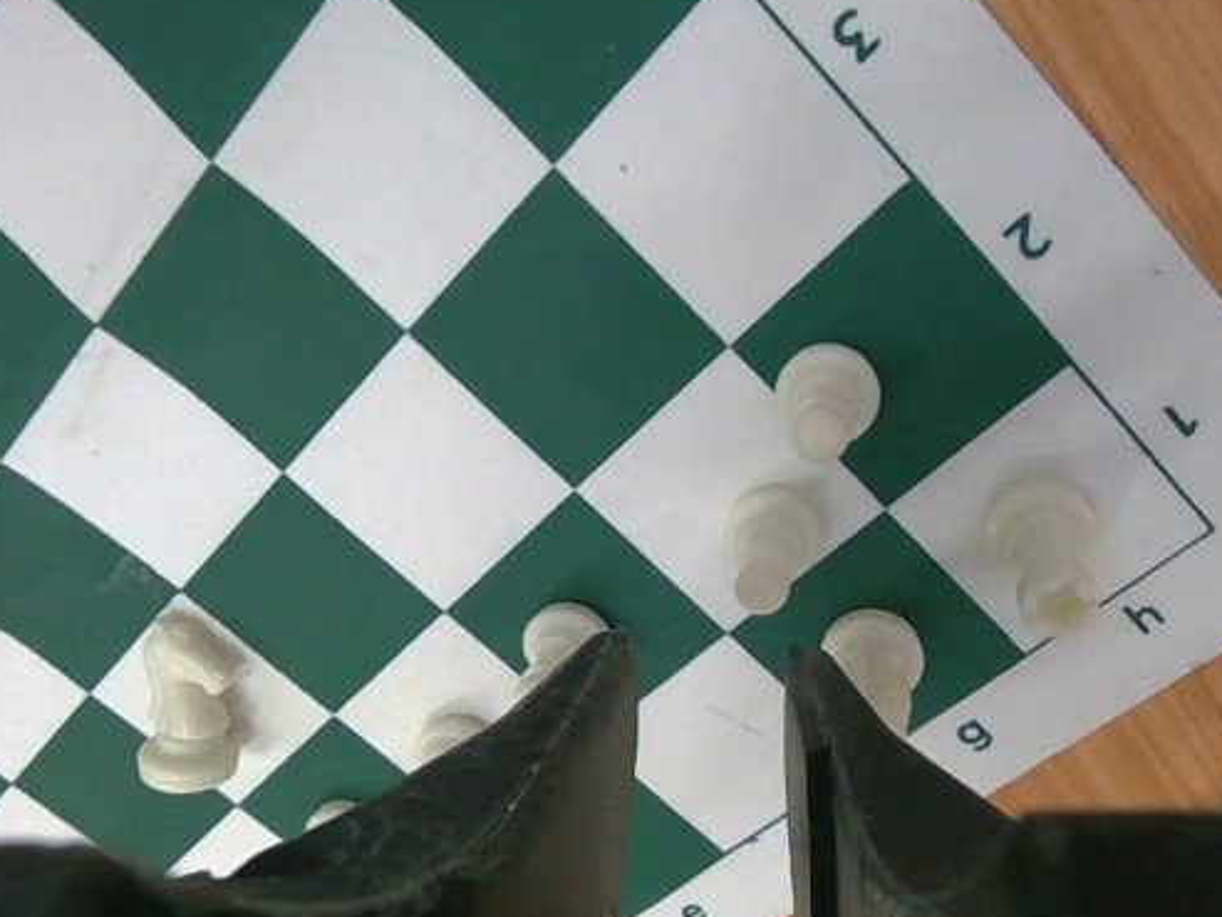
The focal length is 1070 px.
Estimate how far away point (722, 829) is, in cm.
21.1
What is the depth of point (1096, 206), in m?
0.150
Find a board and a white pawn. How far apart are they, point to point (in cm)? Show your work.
Board: at (281, 271), depth ≈ 16.8 cm
White pawn: at (826, 387), depth ≈ 16.2 cm
Gap in the image plane ≈ 8.8 cm
Depth gap = 16.8 - 16.2 = 0.6 cm
Distance = √(gap in the image plane² + depth gap²) = √(8.8² + 0.6²) = 8.8 cm
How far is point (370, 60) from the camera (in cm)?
15.2
